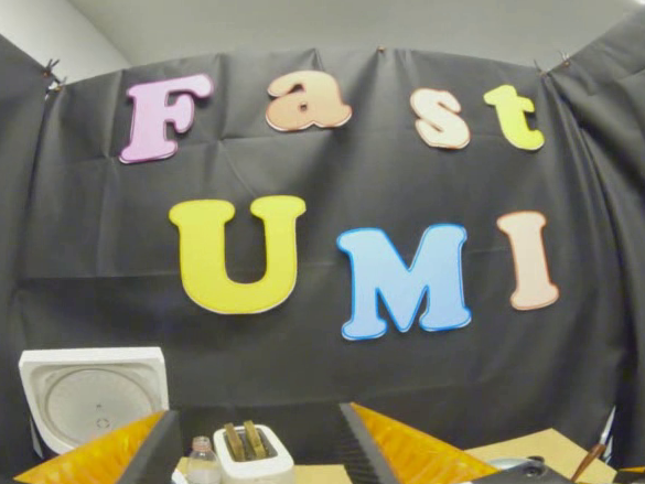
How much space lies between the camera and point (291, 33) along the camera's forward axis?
7.469ft

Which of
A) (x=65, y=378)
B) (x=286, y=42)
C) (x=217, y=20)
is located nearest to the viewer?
(x=65, y=378)

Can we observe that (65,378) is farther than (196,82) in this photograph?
No

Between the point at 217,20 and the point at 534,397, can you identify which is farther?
the point at 217,20

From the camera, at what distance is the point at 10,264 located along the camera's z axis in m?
0.71

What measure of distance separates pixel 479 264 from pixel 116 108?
1.19 metres

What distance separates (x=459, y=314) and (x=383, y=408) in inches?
12.89

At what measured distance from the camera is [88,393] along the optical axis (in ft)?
1.41

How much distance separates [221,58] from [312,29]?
1.72m

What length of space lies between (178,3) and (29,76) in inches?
67.45

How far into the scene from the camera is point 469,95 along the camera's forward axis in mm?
989

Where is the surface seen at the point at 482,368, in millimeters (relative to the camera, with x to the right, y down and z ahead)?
(428, 355, 791)

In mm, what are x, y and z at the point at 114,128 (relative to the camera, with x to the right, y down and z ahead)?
(-622, -414, 898)

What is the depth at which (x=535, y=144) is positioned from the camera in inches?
37.91

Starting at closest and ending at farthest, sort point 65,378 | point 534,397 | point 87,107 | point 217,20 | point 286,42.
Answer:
point 65,378 < point 534,397 < point 87,107 < point 217,20 < point 286,42

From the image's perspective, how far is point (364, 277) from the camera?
33.59 inches

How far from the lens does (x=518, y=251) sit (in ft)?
2.80

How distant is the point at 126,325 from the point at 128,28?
2688mm

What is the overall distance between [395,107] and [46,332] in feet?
4.08

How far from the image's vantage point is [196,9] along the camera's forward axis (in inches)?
76.75

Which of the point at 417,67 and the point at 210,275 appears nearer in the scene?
the point at 210,275

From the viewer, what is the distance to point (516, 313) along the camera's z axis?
0.82 metres

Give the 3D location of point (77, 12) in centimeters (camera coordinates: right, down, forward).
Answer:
(-164.7, -200.3, 157.9)
